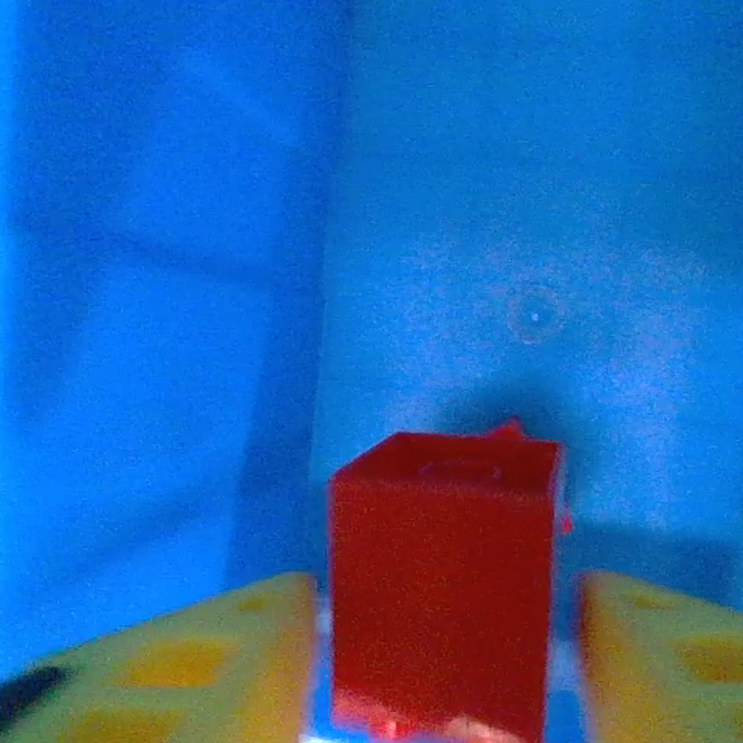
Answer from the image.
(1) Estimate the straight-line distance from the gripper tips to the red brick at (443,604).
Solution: Around 1.0 centimetres.
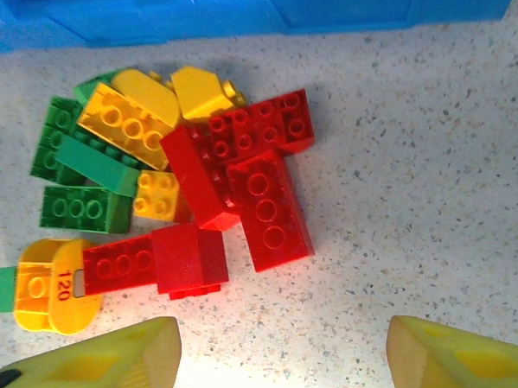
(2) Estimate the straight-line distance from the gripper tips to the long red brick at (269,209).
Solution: Around 10.4 centimetres.
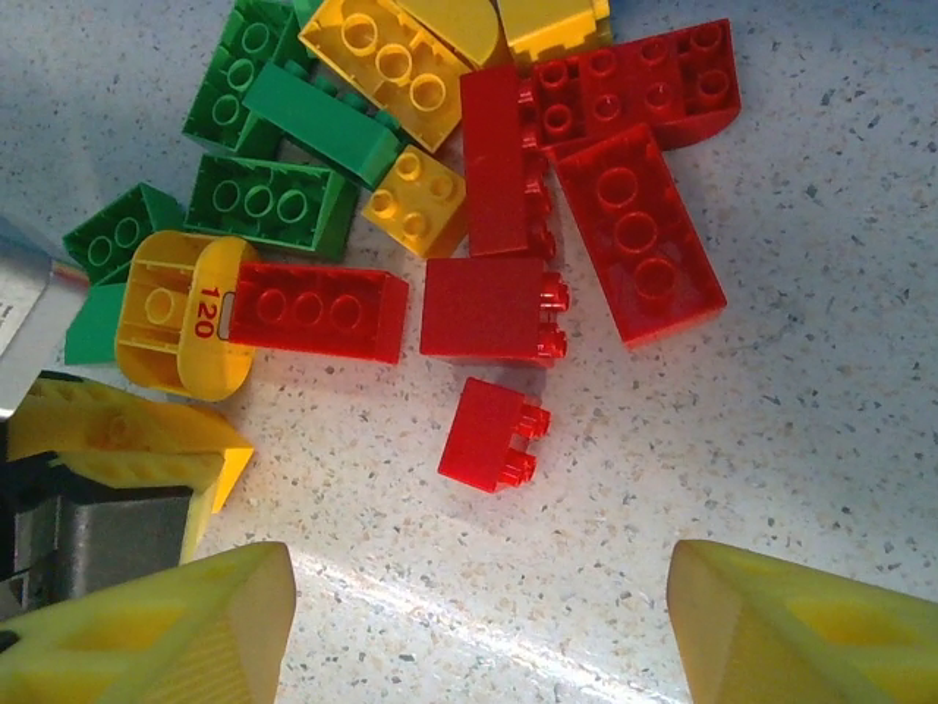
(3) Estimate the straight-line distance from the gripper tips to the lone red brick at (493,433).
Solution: Around 8.3 centimetres.
